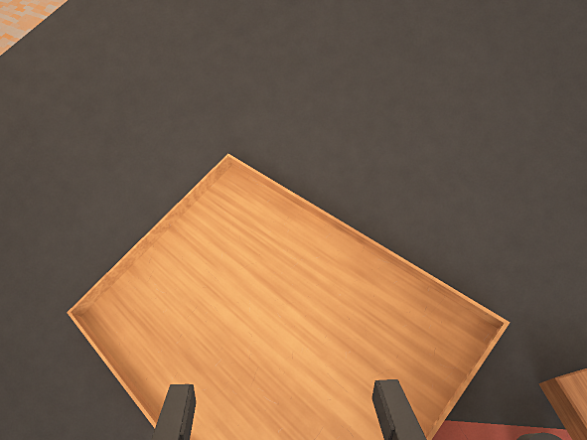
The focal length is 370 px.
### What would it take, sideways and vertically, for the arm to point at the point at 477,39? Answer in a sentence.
The move is 22.3 cm to the right and 9.9 cm up.

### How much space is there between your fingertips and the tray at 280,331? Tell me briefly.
Around 16.9 cm to the tray.

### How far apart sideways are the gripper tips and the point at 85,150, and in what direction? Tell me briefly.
Around 22.6 cm to the left.

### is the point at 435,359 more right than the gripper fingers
yes

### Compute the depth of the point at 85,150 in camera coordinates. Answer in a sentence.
It's roughly 46.4 cm from the lens.

